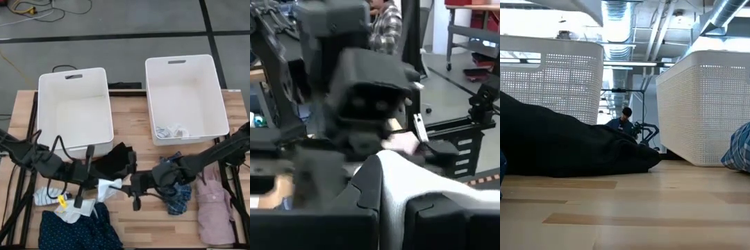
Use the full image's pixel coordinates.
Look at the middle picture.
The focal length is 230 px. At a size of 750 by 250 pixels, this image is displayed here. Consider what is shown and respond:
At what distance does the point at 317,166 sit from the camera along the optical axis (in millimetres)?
145

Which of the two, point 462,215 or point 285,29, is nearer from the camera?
point 462,215

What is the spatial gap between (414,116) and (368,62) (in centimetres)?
51.0

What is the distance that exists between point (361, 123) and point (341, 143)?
2.2cm

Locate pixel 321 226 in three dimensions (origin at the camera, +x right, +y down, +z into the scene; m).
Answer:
(-0.008, 0.016, 0.034)

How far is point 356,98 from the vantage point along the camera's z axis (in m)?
0.15

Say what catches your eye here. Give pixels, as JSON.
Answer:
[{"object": "white garment", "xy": [395, 198]}]

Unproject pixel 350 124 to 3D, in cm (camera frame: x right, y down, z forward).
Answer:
(-1.9, 0.0, 17.5)

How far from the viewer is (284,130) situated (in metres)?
0.57

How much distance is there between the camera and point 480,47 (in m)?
3.17

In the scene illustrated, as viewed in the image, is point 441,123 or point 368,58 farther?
point 441,123

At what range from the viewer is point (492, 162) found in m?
1.83

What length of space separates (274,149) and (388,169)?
0.303ft

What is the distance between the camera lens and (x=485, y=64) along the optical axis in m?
3.25

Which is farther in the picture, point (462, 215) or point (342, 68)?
point (342, 68)

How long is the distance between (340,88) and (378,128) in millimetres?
46

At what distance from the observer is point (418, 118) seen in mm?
664

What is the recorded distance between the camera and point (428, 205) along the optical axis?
0.06 m
